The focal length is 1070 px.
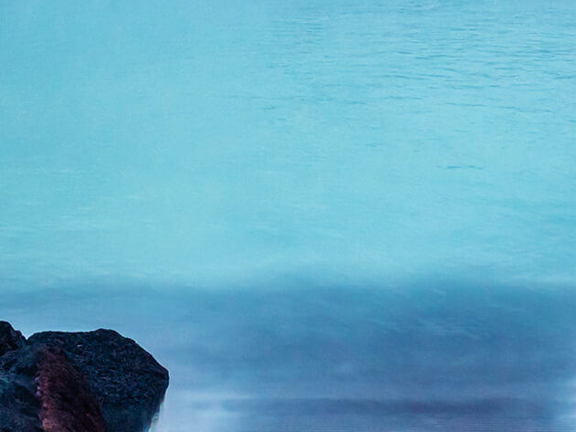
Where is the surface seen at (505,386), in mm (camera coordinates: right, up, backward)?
(696, -541, -3436)

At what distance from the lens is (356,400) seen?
3.35 meters

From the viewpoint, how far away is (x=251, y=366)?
145 inches

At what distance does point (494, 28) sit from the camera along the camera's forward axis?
10786mm

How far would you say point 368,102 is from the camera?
780cm

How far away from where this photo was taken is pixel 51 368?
2554 mm

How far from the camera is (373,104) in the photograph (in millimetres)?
7742

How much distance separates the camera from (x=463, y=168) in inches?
241

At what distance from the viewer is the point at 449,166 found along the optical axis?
6.16 metres

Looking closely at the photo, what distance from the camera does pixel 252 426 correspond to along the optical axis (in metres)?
3.16
